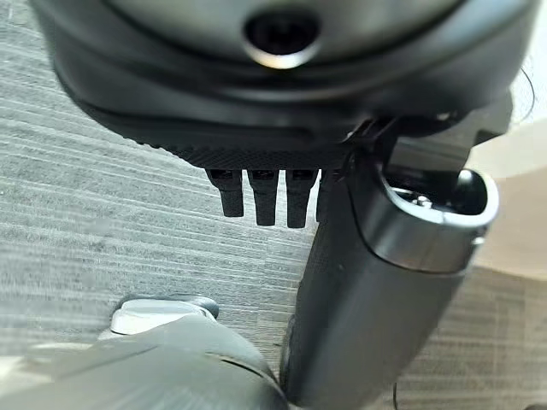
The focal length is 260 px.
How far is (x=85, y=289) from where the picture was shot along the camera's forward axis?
1.531ft

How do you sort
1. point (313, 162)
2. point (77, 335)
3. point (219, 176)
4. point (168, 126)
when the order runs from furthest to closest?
point (77, 335), point (219, 176), point (313, 162), point (168, 126)

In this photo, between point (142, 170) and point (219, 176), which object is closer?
point (219, 176)

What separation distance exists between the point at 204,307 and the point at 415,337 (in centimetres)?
49.5

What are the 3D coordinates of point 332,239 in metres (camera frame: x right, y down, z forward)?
(0.012, 0.006, 0.069)

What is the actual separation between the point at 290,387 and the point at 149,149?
0.537 metres

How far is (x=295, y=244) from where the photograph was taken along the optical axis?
59.9 centimetres

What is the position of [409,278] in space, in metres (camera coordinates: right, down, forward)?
(0.029, 0.015, 0.062)

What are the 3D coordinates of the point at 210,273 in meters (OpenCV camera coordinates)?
(-0.154, 0.120, 0.533)

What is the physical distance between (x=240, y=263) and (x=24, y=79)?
51.6cm

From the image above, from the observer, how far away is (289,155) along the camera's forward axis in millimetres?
79

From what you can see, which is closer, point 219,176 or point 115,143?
point 219,176

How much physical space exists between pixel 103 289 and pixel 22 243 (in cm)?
15.0

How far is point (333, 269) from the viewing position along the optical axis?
0.229 ft

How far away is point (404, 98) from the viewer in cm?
4.9

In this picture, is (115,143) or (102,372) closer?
(102,372)

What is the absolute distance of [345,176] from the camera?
66 mm

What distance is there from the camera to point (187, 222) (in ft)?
1.737

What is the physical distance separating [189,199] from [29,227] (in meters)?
0.264

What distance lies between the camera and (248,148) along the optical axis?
2.55 inches

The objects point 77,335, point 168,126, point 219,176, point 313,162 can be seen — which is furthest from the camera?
point 77,335

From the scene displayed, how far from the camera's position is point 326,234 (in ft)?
0.238
